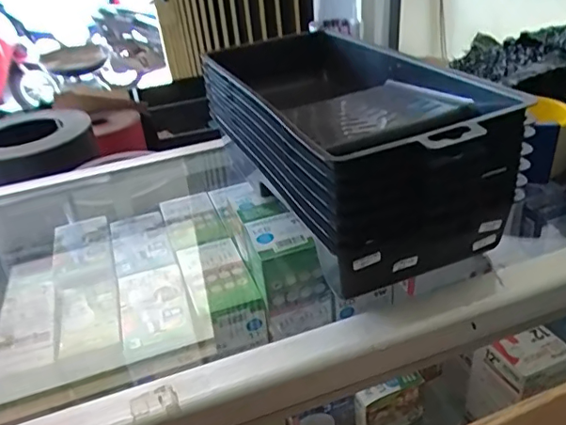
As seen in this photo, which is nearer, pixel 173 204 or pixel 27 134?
pixel 173 204

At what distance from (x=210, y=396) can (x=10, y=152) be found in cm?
79.1

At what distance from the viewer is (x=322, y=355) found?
34.1cm

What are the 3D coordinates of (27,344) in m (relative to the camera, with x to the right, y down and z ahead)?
(-0.240, 0.124, 0.497)

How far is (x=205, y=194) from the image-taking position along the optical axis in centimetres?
70.0

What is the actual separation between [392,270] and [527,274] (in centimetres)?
10.7

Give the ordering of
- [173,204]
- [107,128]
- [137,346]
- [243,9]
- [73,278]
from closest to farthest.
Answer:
[137,346]
[73,278]
[173,204]
[107,128]
[243,9]

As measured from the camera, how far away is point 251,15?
2238 millimetres

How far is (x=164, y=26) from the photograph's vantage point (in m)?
2.000

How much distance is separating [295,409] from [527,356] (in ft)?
0.823

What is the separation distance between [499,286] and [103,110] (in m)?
1.388

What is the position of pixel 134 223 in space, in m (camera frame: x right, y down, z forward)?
(-0.182, 0.013, 0.648)

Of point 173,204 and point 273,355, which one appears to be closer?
point 273,355

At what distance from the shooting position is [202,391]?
0.325 m

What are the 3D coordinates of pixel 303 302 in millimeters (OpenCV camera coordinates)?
(19, 85, 501)

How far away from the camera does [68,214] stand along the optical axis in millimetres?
659

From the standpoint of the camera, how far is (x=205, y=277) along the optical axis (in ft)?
1.765

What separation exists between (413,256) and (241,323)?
8.12 inches

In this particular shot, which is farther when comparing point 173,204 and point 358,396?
point 173,204

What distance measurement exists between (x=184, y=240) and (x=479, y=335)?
336 mm

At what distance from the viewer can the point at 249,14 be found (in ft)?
7.457

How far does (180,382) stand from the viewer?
13.06 inches

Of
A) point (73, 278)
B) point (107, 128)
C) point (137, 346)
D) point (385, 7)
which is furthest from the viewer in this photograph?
point (385, 7)
